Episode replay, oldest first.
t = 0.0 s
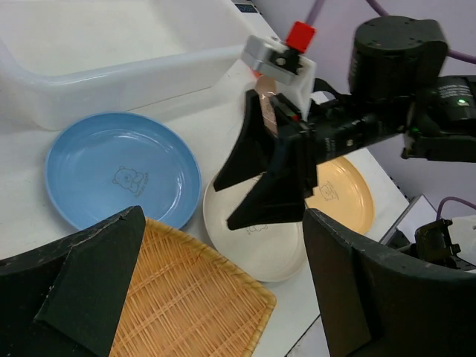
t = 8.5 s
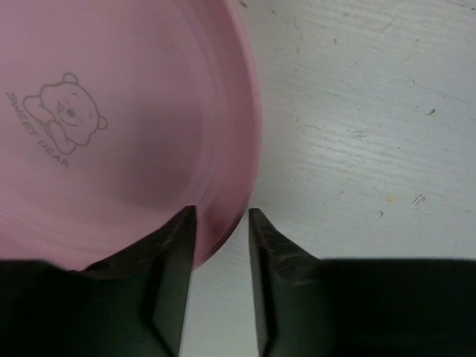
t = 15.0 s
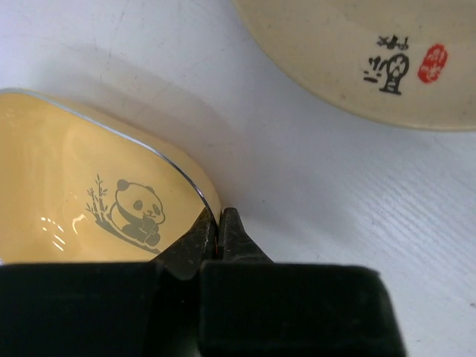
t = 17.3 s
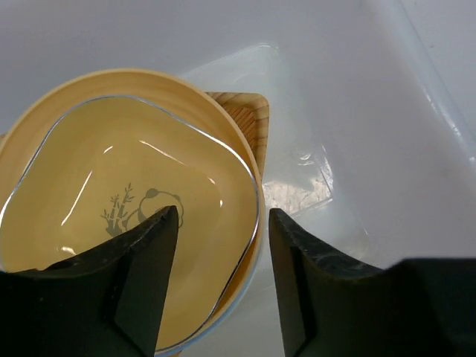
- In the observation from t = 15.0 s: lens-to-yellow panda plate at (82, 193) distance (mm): 176
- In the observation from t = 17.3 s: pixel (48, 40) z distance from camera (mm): 219
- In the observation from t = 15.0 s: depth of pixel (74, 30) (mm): 146
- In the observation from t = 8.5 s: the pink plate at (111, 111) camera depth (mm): 143
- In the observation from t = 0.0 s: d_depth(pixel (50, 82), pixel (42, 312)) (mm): 210
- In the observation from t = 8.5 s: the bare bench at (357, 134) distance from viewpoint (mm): 135
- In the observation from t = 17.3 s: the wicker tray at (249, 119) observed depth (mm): 226
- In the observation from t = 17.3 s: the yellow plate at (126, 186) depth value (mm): 217
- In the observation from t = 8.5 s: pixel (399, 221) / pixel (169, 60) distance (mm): 140
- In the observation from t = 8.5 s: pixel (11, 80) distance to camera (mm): 143
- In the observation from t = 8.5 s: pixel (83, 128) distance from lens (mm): 149
